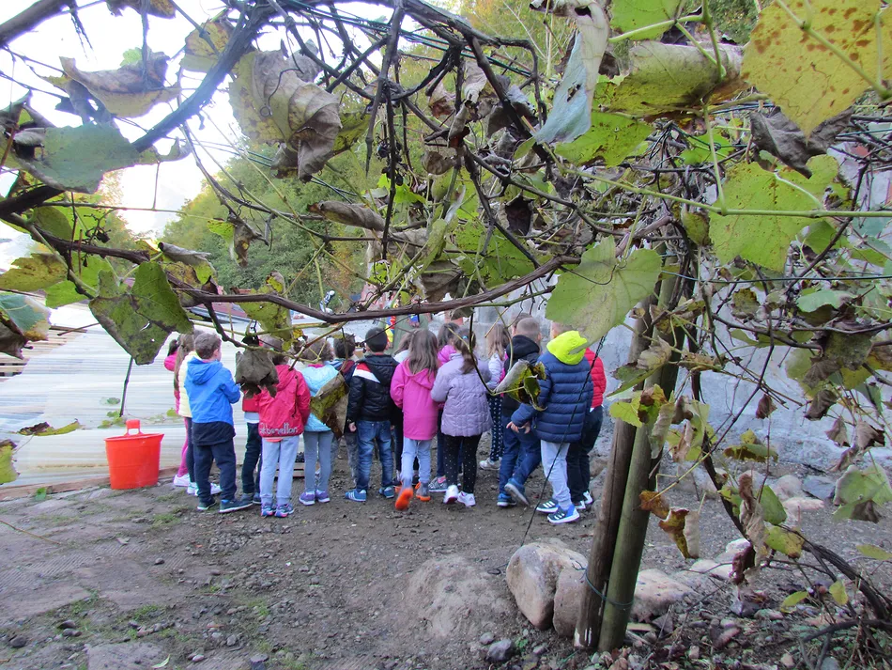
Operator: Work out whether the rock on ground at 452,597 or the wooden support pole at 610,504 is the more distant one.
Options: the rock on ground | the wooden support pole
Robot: the rock on ground
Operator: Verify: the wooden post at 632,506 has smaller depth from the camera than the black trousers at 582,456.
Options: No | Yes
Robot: Yes
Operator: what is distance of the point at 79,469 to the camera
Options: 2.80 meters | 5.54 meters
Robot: 5.54 meters
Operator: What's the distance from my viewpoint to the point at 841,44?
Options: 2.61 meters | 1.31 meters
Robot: 1.31 meters
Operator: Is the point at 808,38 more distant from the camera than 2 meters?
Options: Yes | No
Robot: No
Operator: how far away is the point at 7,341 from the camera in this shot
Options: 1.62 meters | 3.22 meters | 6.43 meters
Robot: 1.62 meters
